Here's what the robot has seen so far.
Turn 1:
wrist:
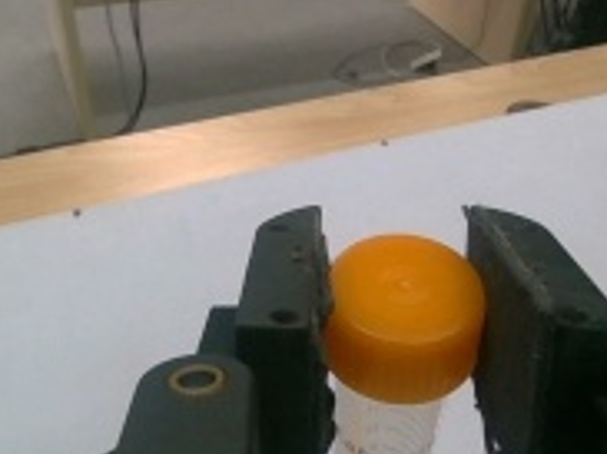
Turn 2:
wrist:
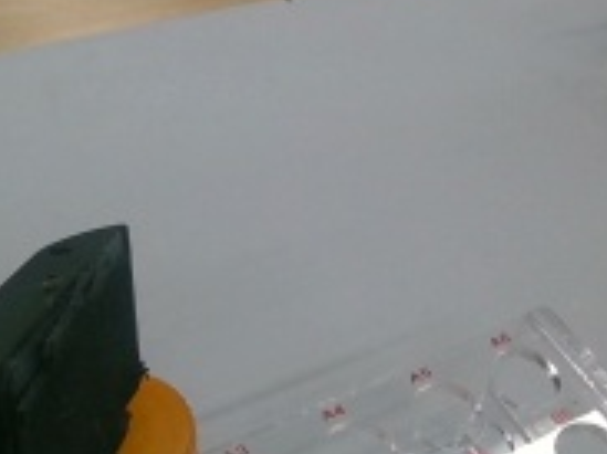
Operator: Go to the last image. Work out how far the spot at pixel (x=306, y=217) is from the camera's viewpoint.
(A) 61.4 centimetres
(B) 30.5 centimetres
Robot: B
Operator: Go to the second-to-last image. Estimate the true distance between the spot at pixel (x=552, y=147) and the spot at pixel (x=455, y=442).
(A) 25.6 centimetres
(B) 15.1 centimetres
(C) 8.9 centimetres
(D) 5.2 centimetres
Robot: A
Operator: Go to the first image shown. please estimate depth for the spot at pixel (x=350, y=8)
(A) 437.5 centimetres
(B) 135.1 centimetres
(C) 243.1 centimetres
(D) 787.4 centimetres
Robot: C
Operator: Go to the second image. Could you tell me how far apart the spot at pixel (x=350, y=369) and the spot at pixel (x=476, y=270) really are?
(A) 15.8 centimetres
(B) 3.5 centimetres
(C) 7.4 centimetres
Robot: C
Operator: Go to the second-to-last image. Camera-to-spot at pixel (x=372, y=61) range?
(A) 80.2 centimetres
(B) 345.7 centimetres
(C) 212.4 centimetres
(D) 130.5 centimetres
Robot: C
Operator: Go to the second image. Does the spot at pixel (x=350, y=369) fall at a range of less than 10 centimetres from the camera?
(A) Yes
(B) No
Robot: B
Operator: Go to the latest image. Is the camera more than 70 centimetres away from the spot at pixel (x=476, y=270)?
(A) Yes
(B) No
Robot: B
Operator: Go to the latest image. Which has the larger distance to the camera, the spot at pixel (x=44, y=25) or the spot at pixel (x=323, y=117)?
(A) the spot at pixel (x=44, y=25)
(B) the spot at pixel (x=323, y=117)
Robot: A
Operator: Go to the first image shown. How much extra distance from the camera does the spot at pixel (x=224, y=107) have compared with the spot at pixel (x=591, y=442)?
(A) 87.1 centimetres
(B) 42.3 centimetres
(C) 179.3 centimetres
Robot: C
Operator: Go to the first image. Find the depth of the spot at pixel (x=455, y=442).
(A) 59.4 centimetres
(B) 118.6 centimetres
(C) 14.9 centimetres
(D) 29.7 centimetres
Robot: D
